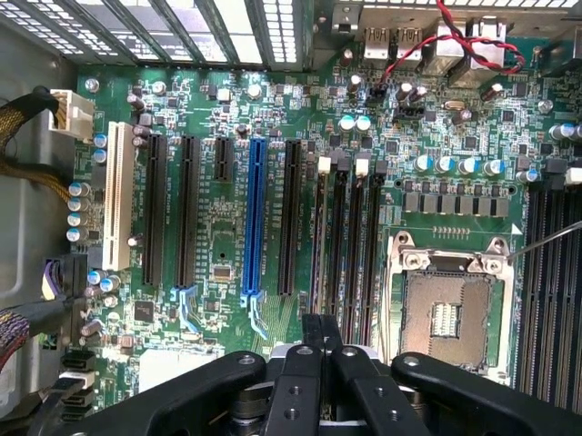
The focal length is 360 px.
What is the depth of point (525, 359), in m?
0.208
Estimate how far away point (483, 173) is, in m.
0.209
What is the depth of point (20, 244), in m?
0.193
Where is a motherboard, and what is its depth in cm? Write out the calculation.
Position in the image: (253, 200)
Edge pixels: (68, 235), (527, 210)
Size in pixels = sqrt((527 - 68)^2 + (235 - 210)^2) = 460 px
Real size ≈ 27.3 cm
Distance from the camera = focal length * real size / size in pixels = 360 * 27.3 / 460 = 21.4 cm
